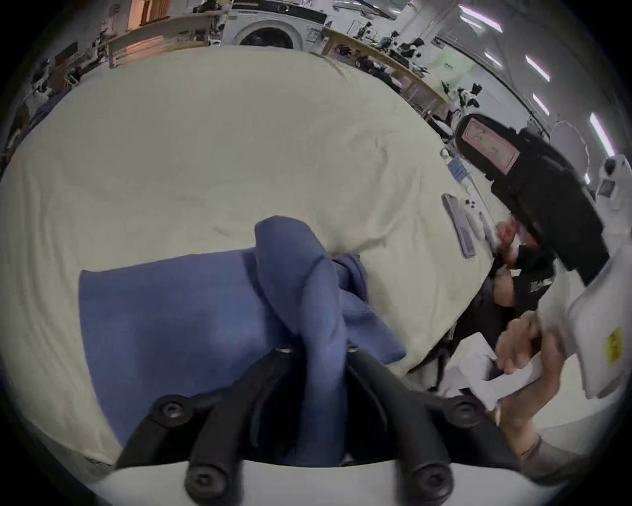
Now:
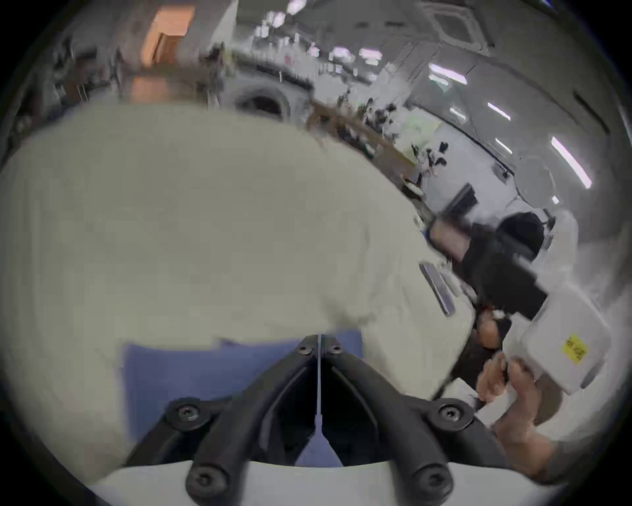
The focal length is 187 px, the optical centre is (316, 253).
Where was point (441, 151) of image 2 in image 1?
[474, 93]
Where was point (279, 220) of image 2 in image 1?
[280, 137]
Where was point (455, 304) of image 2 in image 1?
[476, 247]
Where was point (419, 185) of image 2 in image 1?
[448, 123]
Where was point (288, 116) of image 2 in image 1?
[300, 46]
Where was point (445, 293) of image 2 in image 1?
[467, 232]
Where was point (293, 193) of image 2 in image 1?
[299, 112]
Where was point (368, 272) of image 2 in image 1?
[381, 195]
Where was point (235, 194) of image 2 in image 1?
[233, 117]
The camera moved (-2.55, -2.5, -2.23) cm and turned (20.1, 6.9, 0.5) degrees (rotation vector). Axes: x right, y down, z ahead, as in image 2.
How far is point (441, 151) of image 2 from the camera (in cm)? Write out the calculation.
In image 1: (474, 93)
Lens distortion: too large to triangulate
Depth: about 295.1 cm
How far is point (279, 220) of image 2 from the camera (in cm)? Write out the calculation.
In image 1: (280, 137)
Lens distortion: too large to triangulate
Depth: about 30.1 cm
